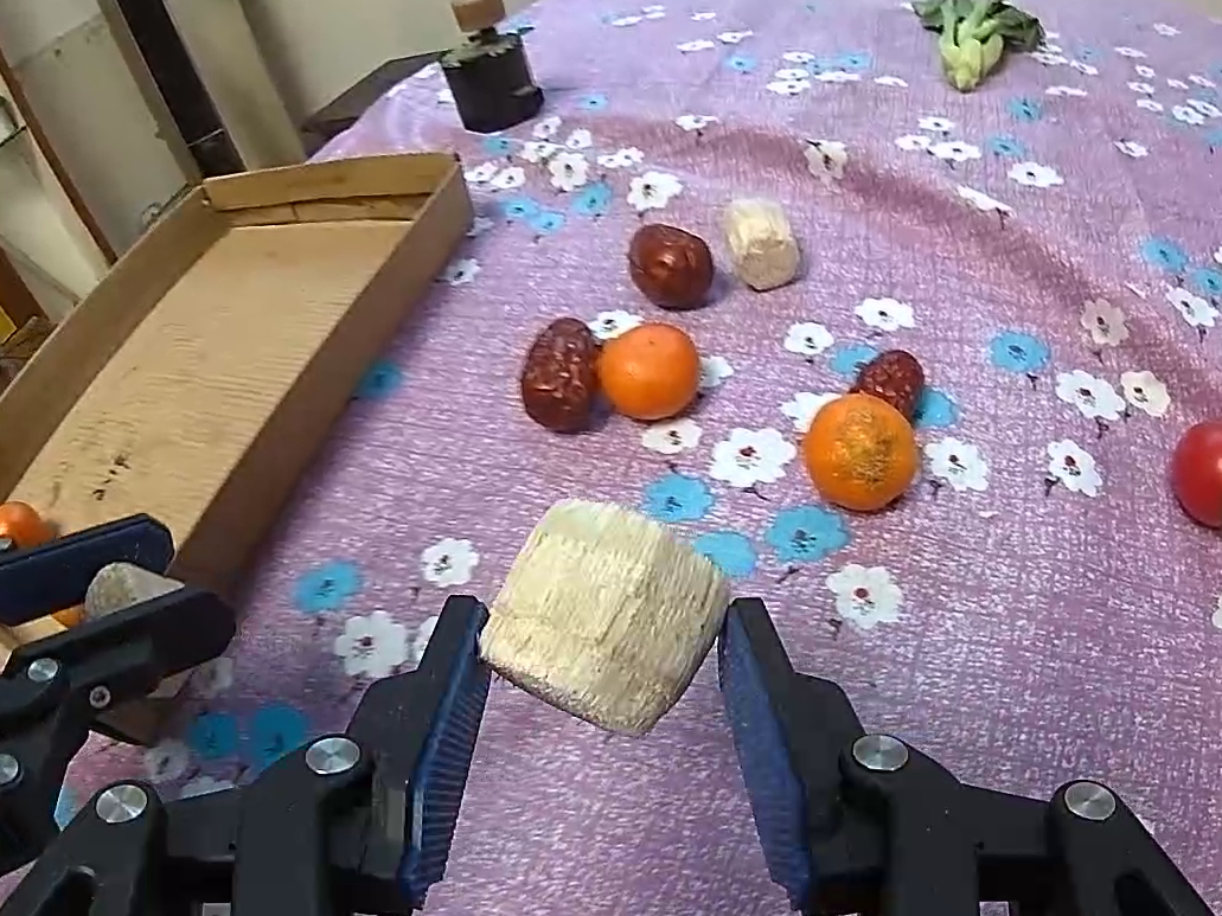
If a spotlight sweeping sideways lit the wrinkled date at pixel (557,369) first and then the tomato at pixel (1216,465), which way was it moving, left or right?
right
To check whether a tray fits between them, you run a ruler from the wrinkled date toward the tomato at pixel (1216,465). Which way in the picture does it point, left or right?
right
